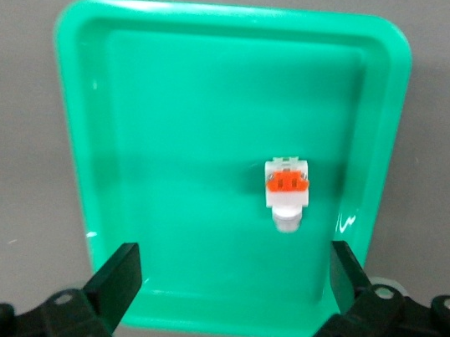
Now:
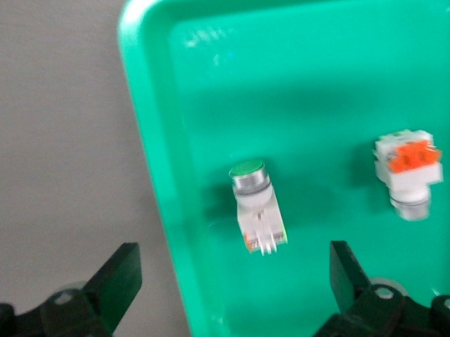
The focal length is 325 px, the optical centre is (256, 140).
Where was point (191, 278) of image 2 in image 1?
[98, 236]
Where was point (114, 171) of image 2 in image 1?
[52, 138]
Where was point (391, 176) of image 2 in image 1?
[269, 193]
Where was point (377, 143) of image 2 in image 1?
[266, 163]
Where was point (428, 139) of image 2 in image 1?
[303, 170]
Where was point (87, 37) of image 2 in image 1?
[39, 27]
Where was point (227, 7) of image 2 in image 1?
[153, 27]
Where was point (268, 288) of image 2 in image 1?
[168, 257]
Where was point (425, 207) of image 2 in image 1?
[295, 224]
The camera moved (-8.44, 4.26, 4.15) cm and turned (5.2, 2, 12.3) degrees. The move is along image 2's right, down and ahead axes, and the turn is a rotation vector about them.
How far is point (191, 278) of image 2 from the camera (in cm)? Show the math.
Match in image 1: (98, 236)
Lens distortion: small
With the camera's turn undone = (98, 236) rotated by (-5.2, -2, -12.3) degrees = (106, 306)
Disparity in x = 106 - 191 = -85 px
Pixels from centre = 106 - 256 = -150 px
Depth = (focal length × move right - pixels from centre × move ahead) / disparity = (325 × (-8.44) - (-150) × 4.15) / (-85) = (-2743 - (-622.5)) / (-85) = -2120.5 / (-85) = 24.9 cm
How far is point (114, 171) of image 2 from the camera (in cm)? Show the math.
Match in image 1: (52, 138)
Lens distortion: small
With the camera's turn undone = (52, 138) rotated by (-5.2, -2, -12.3) degrees = (41, 214)
Disparity in x = 41 - 114 = -73 px
Pixels from centre = 41 - 256 = -215 px
Depth = (focal length × move right - pixels from centre × move ahead) / disparity = (325 × (-8.44) - (-215) × 4.15) / (-73) = (-2743 - (-892.25)) / (-73) = -1850.75 / (-73) = 25.4 cm
